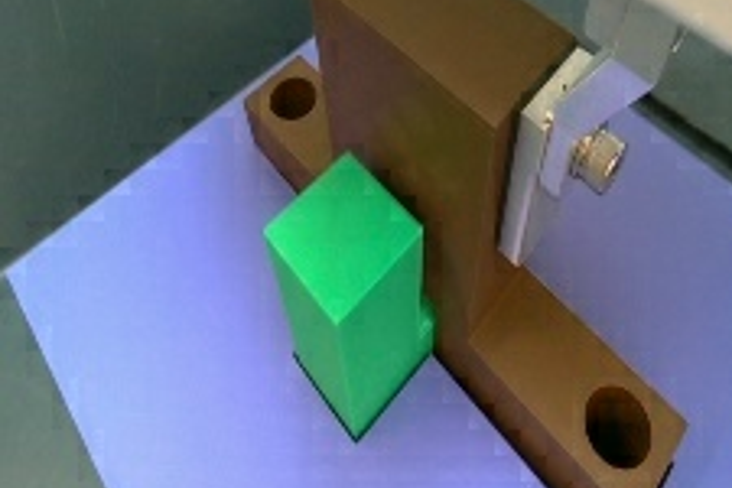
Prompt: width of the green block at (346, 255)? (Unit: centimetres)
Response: Roughly 6.3 cm.

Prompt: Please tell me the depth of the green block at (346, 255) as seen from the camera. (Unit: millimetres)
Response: That's 128 mm.

